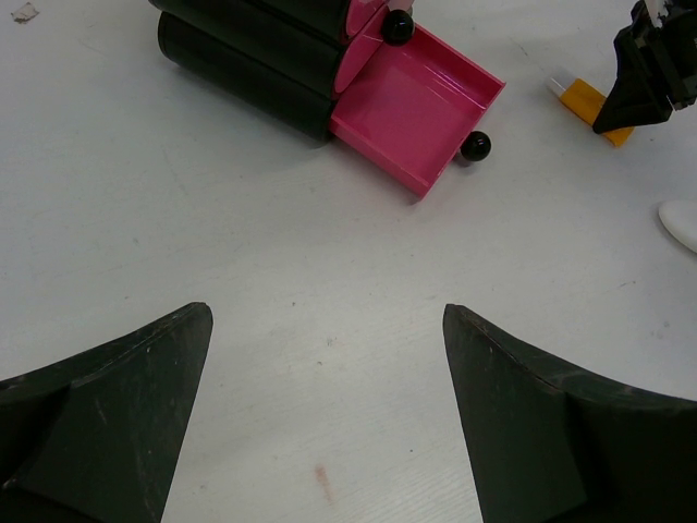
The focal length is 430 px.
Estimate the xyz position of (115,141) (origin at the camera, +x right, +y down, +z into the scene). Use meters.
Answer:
(-0.217, -0.120, 0.410)

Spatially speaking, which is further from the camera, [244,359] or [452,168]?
[452,168]

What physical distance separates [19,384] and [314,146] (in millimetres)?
389

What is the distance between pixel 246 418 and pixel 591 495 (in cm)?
30.1

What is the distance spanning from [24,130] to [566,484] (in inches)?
19.75

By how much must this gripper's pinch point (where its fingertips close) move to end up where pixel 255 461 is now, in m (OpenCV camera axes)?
(-0.058, 0.130, 0.170)

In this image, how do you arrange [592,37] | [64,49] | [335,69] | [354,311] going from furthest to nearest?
[592,37] → [64,49] → [354,311] → [335,69]

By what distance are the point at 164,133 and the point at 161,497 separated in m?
0.385

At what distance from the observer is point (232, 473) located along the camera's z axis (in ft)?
1.032

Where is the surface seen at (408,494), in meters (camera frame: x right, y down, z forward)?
(0.053, 0.175, 0.325)

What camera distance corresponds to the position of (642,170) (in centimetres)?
48.6

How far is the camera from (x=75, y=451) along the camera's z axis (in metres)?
0.077

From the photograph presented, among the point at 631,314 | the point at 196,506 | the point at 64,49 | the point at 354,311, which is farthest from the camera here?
the point at 64,49

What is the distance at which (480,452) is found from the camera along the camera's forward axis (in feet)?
0.359

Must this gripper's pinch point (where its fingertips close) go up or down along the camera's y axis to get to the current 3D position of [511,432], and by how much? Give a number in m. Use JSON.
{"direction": "down", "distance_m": 0.018}

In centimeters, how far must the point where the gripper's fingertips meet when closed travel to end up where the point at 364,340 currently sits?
22.4

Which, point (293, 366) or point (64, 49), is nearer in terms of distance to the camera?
point (293, 366)

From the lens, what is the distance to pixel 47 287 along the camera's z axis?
0.349m

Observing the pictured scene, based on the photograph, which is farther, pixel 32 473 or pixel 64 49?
pixel 64 49

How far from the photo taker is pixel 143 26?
0.470 metres

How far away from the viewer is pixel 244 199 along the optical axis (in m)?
0.404

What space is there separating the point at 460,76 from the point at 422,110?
64mm

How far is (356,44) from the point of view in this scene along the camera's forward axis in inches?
13.55

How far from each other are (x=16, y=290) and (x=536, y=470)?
0.402 metres

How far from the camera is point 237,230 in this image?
0.391m

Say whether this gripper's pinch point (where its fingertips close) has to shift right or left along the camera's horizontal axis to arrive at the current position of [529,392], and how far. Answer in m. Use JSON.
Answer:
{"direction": "right", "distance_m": 0.041}

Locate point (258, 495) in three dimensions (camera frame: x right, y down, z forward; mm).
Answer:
(-60, 168, 311)
